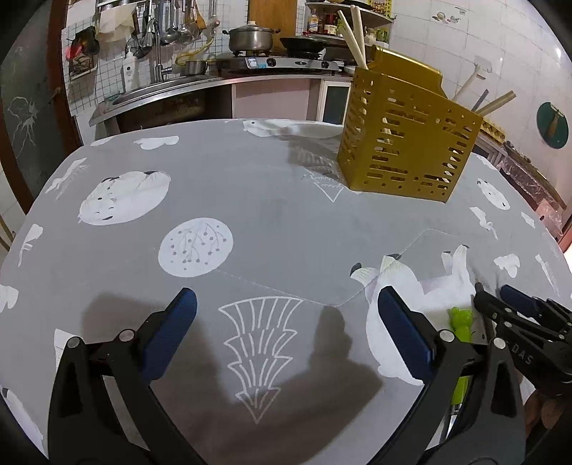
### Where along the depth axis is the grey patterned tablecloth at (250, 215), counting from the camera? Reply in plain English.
From the look of it, the grey patterned tablecloth at (250, 215) is 191 millimetres from the camera.

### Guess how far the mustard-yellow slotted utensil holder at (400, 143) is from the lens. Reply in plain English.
The depth of the mustard-yellow slotted utensil holder at (400, 143) is 192 millimetres.

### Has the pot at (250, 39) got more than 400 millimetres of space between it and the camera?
yes

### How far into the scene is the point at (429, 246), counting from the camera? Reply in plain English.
The camera sees the point at (429, 246) at a depth of 183 millimetres.

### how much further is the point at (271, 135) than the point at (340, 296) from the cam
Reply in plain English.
Relative to the point at (340, 296), the point at (271, 135) is further back by 156 millimetres.

